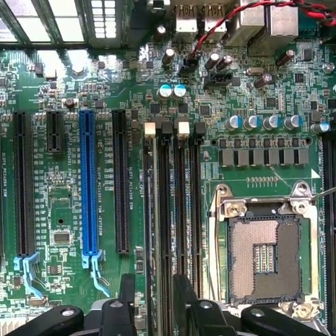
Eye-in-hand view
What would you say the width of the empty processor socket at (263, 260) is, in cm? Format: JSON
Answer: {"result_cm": 4.7}
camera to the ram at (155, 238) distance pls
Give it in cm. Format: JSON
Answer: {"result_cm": 18.8}
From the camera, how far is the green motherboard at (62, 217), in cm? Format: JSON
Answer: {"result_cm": 18.6}
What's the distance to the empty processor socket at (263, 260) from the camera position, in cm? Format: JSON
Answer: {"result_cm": 19.2}
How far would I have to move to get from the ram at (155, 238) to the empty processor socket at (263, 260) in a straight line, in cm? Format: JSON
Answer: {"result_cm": 7.6}
